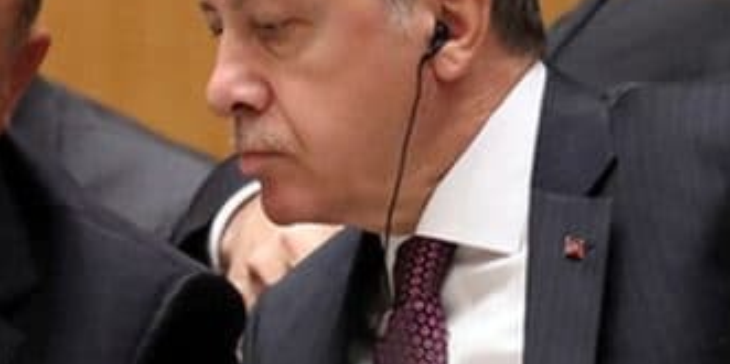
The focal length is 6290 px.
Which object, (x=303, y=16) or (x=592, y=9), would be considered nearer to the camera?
(x=303, y=16)

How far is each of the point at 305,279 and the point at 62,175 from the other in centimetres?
73

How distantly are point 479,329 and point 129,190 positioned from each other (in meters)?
2.98

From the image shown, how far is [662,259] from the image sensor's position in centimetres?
499

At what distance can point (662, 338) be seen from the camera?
4.95 metres

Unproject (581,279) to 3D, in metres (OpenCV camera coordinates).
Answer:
(0.17, 0.08, 5.03)

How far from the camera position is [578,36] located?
7.76 meters

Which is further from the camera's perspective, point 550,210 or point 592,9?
point 592,9

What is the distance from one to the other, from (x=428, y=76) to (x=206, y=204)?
2.49 m

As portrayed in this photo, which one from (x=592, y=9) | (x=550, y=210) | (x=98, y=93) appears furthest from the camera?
(x=98, y=93)

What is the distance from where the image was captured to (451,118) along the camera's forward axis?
531 cm

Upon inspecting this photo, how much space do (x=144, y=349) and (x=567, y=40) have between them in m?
1.96

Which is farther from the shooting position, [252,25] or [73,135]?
[73,135]

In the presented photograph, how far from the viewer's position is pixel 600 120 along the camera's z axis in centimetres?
520

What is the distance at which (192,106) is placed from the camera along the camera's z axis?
958 centimetres

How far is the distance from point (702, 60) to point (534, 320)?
2574mm

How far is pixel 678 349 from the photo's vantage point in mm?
4922

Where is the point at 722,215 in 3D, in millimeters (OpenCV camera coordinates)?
(281, 26, 4947)

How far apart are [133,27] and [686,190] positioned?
15.3 ft

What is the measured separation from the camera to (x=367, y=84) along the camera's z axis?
17.2 feet

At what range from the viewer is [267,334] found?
5.63 meters

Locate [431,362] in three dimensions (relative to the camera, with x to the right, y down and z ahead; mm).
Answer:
(55, 150, 5204)

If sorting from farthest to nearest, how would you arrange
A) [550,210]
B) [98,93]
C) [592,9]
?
[98,93], [592,9], [550,210]
